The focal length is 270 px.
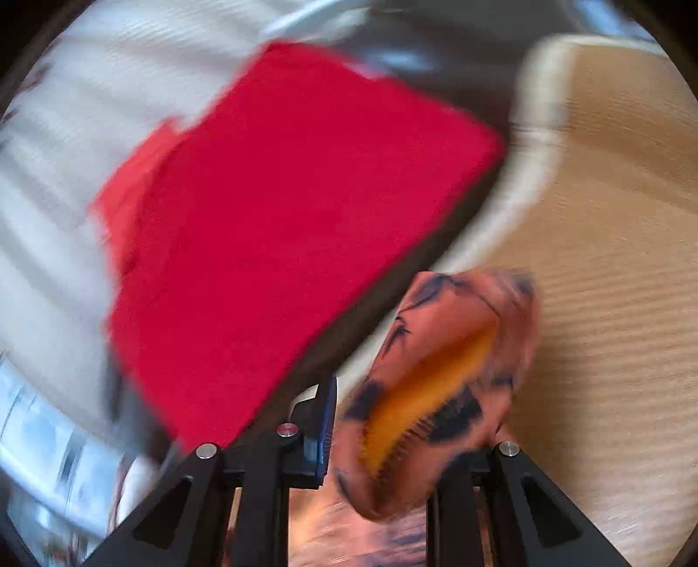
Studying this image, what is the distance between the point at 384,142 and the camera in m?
0.345

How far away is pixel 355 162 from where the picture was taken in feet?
1.159

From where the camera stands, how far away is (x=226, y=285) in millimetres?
397

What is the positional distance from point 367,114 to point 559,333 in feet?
1.303

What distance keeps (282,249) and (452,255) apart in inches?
9.24

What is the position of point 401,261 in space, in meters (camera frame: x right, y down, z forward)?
(0.063, -0.057, 0.352)

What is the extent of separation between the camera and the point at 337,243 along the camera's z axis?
1.198 feet

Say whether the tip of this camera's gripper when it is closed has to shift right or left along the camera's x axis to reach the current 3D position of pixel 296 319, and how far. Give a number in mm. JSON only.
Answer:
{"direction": "left", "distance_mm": 85}

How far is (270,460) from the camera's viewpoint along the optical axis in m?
0.067

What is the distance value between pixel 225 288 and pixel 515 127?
0.506 m

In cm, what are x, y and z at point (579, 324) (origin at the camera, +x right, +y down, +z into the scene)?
(16.4, 1.4, 14.6)

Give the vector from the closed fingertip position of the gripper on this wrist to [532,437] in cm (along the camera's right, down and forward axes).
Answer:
(12.0, 5.3, 0.8)

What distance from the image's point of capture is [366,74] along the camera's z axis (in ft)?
1.150

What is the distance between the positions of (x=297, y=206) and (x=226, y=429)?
42.6cm

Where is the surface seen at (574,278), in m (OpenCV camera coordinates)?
(0.177, -0.022, 0.162)

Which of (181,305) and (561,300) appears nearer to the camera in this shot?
(561,300)

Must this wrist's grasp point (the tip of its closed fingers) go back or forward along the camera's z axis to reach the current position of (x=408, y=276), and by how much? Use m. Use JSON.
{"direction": "forward", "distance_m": 0.224}

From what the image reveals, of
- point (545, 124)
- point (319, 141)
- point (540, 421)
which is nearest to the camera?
point (540, 421)

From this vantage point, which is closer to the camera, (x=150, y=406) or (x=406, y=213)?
(x=406, y=213)

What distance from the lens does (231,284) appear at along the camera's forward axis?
395mm

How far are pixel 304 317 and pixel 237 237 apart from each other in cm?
16.7

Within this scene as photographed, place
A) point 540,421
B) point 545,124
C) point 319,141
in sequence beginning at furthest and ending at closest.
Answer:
1. point 319,141
2. point 545,124
3. point 540,421

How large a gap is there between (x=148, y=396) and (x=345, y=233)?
57.5cm

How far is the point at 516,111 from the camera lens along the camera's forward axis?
0.257 metres

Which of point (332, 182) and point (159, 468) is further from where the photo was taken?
point (159, 468)

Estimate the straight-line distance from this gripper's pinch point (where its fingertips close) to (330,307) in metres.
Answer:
0.253

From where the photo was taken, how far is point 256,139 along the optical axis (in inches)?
14.88
